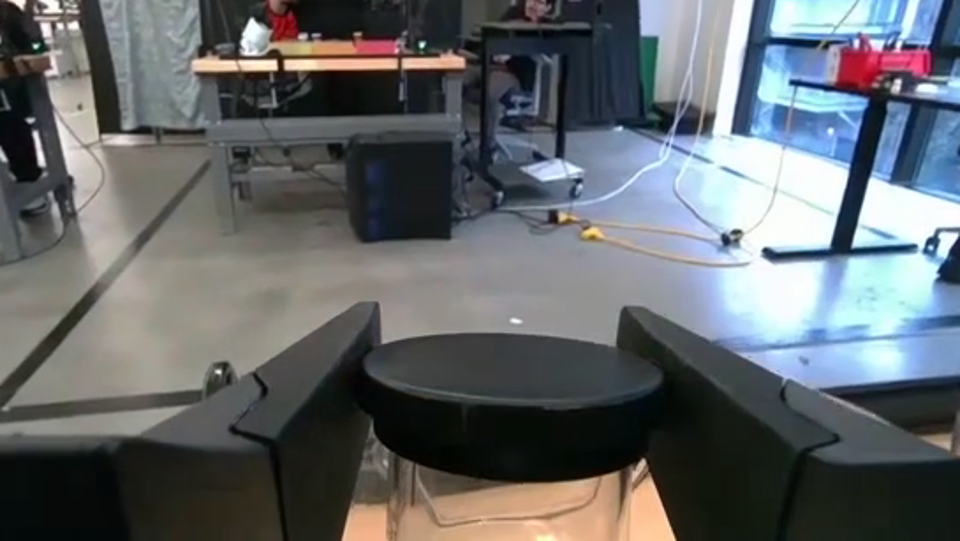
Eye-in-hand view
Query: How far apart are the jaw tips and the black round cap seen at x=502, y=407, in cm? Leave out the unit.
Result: 3.8
